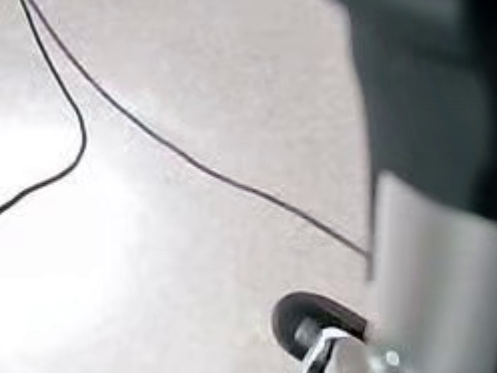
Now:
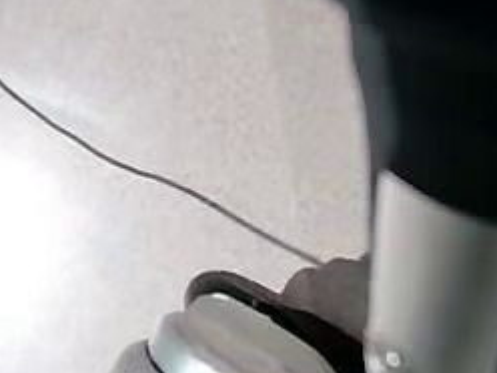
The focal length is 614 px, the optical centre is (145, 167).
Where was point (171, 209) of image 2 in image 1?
[260, 227]
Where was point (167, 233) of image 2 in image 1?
[255, 251]
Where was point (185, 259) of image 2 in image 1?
[272, 278]
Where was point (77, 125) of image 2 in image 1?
[170, 138]
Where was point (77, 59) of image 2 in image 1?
[172, 73]
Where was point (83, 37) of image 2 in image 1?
[179, 52]
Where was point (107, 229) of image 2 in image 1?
[196, 242]
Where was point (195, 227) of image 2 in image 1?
[284, 246]
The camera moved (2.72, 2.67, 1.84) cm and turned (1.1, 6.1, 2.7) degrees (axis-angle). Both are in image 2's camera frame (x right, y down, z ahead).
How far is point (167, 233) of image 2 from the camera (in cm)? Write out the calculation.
Match in image 1: (255, 251)
Lens distortion: small
With the camera's turn undone = (255, 251) rotated by (-1.1, -6.1, -2.7) degrees = (193, 258)
Parallax in x = 193 − 167 = 26 px
Pixels from centre = 193 − 145 = 48 px
Depth = (focal length × move right − pixels from centre × move ahead) / parallax = (614 × 2.72 − 48 × 1.84) / 26 = (1670.08 − 88.32) / 26 = 1581.76 / 26 = 60.8 cm
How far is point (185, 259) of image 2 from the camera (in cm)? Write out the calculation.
Match in image 1: (272, 278)
Lens distortion: small
With the camera's turn undone = (272, 278) rotated by (-1.1, -6.1, -2.7) degrees = (211, 284)
Parallax in x = 211 − 185 = 26 px
Pixels from centre = 211 − 145 = 66 px
Depth = (focal length × move right − pixels from centre × move ahead) / parallax = (614 × 2.72 − 66 × 1.84) / 26 = (1670.08 − 121.44) / 26 = 1548.64 / 26 = 59.6 cm
